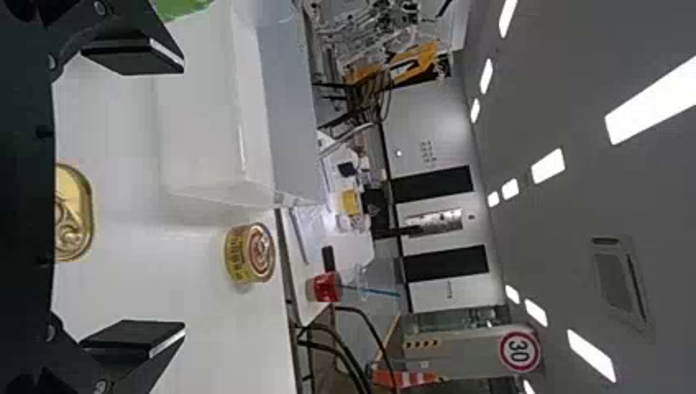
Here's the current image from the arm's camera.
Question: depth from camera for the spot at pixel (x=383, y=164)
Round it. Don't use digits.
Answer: Seven hundred sixty-nine centimetres

